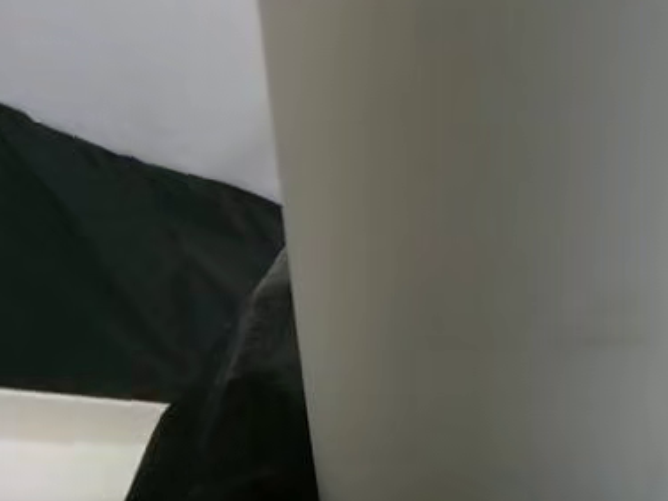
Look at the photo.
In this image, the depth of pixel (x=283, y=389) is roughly 64 mm.
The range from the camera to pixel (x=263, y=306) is 74 mm.
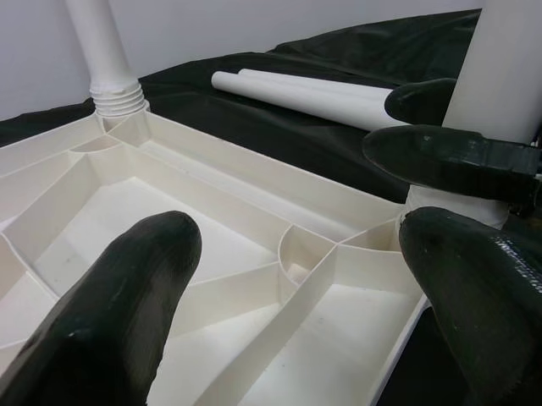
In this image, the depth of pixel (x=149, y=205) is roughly 310 mm.
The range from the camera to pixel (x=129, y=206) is 308 mm.
